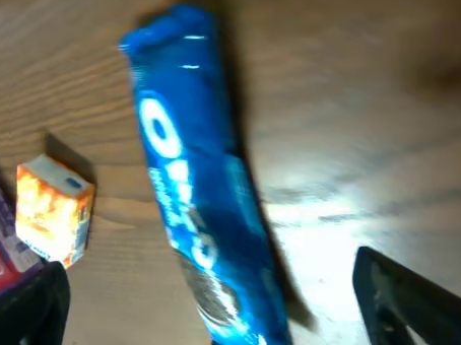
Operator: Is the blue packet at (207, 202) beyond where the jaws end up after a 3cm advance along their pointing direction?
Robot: Yep
